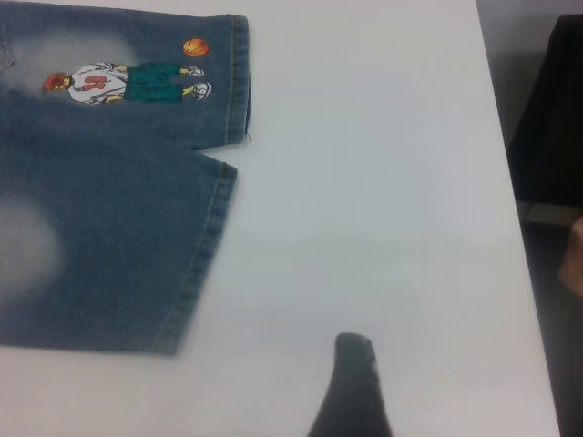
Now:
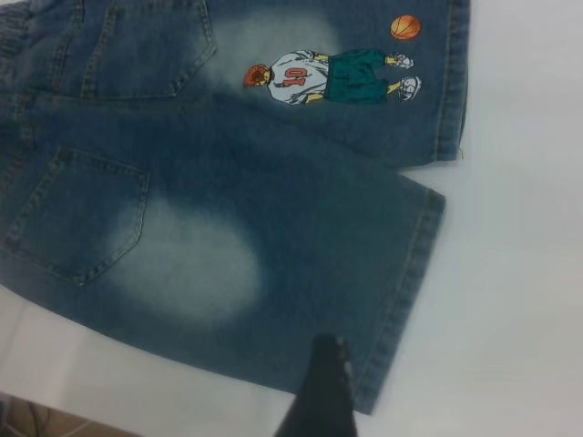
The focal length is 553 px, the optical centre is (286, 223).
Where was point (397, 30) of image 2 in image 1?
[189, 49]
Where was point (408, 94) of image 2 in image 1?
[201, 95]
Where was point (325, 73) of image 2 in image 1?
[124, 79]
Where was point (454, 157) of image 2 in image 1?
[242, 138]
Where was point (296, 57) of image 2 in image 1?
[96, 68]
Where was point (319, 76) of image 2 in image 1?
[118, 82]
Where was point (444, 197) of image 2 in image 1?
[235, 168]
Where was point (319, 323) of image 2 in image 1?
[122, 284]
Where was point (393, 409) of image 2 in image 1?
[198, 347]
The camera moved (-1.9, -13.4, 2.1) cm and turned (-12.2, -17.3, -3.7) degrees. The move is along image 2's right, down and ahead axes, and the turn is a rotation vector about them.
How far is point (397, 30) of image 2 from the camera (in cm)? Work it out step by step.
Match in image 1: (189, 49)
Lens distortion: small
Without the rotation = (189, 49) rotated by (12.2, 17.3, 3.7) degrees = (373, -93)
Shift in y = -93 - 30 = -123 px
Pixels from centre = -93 - 223 = -316 px
Depth = (focal length * move down - pixels from centre * move ahead) / shift = (553 * (-13.4) - (-316) * 2.1) / (-123) = (-7410.2 - (-663.6)) / (-123) = -6746.6 / (-123) = 54.9 cm
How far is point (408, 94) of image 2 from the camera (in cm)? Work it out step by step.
Match in image 1: (201, 95)
Lens distortion: small
Without the rotation = (201, 95) rotated by (12.2, 17.3, 3.7) degrees = (383, -39)
Shift in y = -39 - 94 = -133 px
Pixels from centre = -39 - 223 = -262 px
Depth = (focal length * move down - pixels from centre * move ahead) / shift = (553 * (-13.4) - (-262) * 2.1) / (-133) = (-7410.2 - (-550.2)) / (-133) = -6860 / (-133) = 51.6 cm
